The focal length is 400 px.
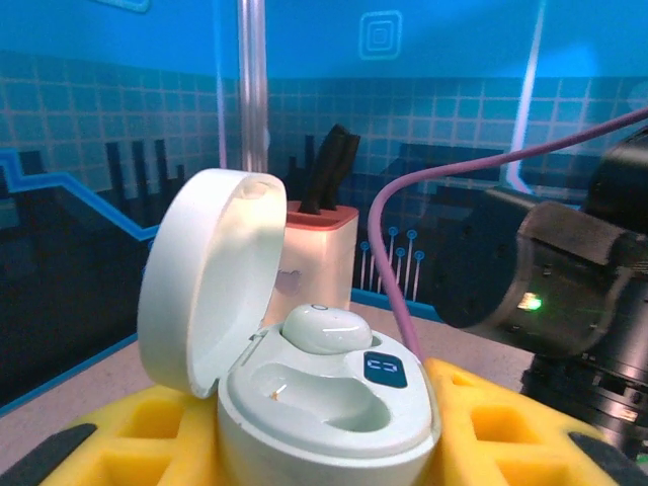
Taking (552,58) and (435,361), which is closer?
(435,361)

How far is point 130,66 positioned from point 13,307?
36.2 centimetres

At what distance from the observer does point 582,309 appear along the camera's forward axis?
0.545 ft

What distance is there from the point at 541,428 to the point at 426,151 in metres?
0.675

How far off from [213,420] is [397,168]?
0.697 metres

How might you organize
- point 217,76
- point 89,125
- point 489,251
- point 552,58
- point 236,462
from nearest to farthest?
1. point 236,462
2. point 489,251
3. point 89,125
4. point 552,58
5. point 217,76

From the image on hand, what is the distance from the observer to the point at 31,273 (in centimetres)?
49.5

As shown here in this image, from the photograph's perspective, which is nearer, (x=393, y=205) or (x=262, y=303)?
(x=262, y=303)

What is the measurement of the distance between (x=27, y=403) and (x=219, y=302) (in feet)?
1.802

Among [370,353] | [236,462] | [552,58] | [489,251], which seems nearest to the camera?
[236,462]

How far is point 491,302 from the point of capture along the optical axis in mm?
164

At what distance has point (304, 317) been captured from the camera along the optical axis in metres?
0.086

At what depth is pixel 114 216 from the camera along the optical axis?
1.928 ft

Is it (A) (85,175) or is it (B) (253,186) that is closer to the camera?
(B) (253,186)

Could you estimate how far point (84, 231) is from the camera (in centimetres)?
54.8

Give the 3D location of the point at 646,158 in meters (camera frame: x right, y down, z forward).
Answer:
(0.159, -0.042, 0.193)

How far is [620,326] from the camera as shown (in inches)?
7.25

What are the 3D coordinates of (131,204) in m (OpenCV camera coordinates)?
(-0.299, -0.060, 0.609)

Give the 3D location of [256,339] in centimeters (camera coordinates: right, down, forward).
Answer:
(-1.4, 2.0, 8.2)

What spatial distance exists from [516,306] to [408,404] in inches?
4.48

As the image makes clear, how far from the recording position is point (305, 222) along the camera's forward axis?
0.533 meters

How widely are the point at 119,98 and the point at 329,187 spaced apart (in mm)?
328

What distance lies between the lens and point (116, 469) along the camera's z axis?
55 millimetres
